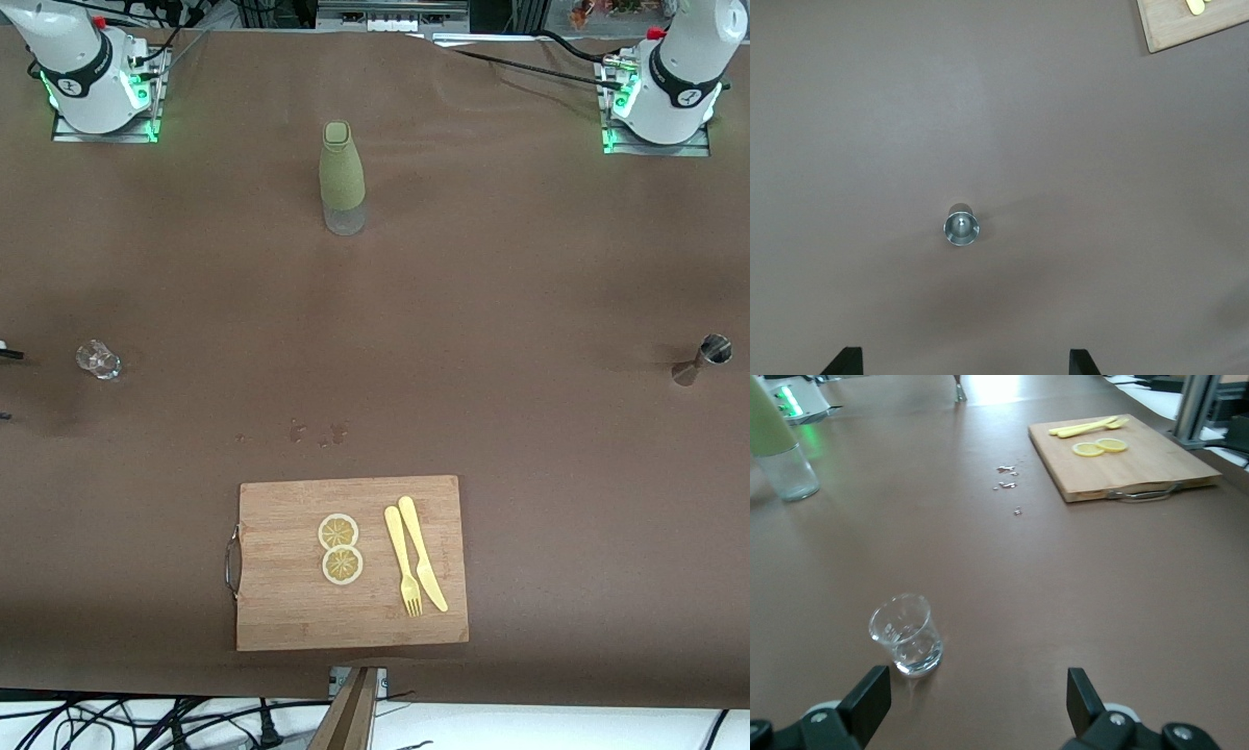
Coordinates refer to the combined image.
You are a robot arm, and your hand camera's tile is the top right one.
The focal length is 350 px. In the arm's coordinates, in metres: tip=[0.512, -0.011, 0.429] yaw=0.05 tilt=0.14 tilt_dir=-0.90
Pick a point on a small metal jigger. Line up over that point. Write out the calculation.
Small metal jigger: at (962, 224)
Where the gripper would land: (963, 217)
Offset right in the image ≈ -0.002 m
Offset up in the image ≈ -0.011 m
Image right, in the arm's axes = (cos(yaw), sin(yaw)) = (cos(0.05), sin(0.05)) = (0.999, 0.050)
Image up, in the arm's axes = (-sin(yaw), cos(yaw)) = (-0.050, 0.999)
Move = offset right × image right + offset up × image up = -0.002 × (0.999, 0.050) + (-0.011) × (-0.050, 0.999) = (-0.001, -0.011) m
New position = tip + move = (0.512, -0.011) + (-0.001, -0.011) = (0.511, -0.022) m
Distance to move = √((-0.001)² + (-0.011)²) = 0.011 m
Lined up already (within 0.02 m)? 0.011 < 0.02, so yes
